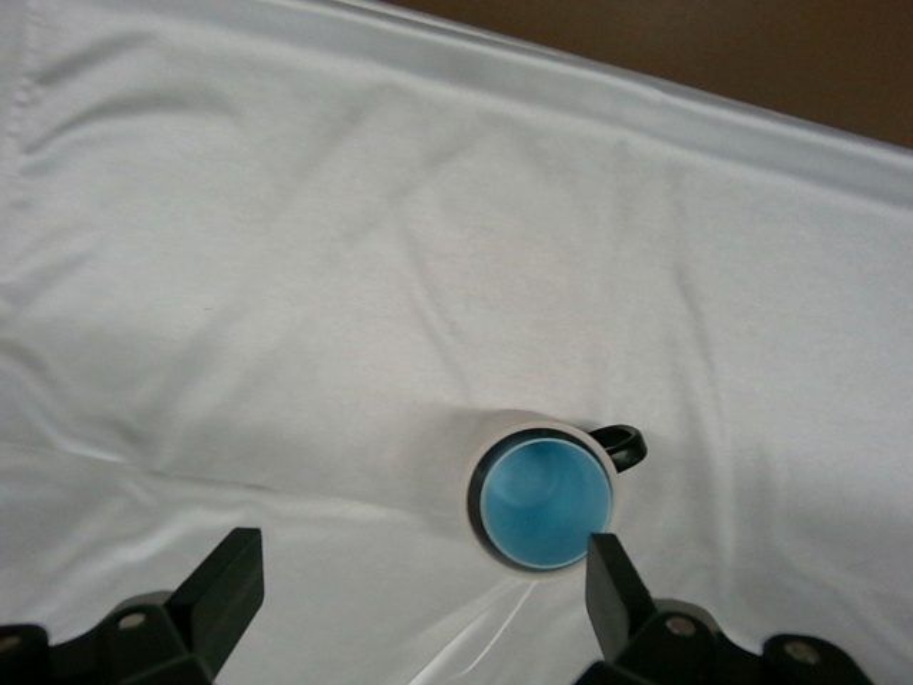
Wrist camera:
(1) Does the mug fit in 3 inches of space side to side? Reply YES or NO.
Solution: NO.
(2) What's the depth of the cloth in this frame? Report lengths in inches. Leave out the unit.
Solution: 15.6
